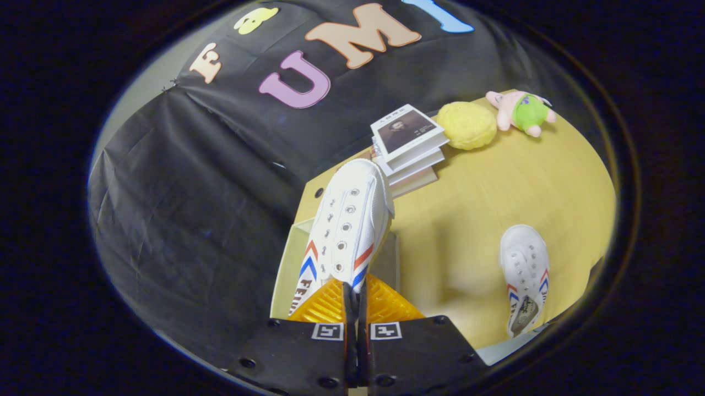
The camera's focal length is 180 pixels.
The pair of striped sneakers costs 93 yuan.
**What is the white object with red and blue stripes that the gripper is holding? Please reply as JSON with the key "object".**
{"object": "shoe"}

**Depth reading at point (491, 195)?**
31.0 cm

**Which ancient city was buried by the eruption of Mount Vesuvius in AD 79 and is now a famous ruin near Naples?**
Pompeii

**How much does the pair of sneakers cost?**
The pair of sneakers costs 93 yuan.

**Now determine: point (442, 105) or the spot at (286, 258), which is farther from the camera?**
Point (442, 105)

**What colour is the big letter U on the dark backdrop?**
Purple

**Which is at less depth: the white shoe at (346, 231) or the round yellow plush cushion at (466, 125)?**
The white shoe

**Would point (268, 109) be farther from the viewpoint than the yellow table at (495, 187)?**
Yes

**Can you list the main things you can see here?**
I can see two white shoes, a stack of white books or boxes, a yellow fluffy ball, a pink and green plush toy, colourful letters on a black backdrop, and an orange-fingered gripper.

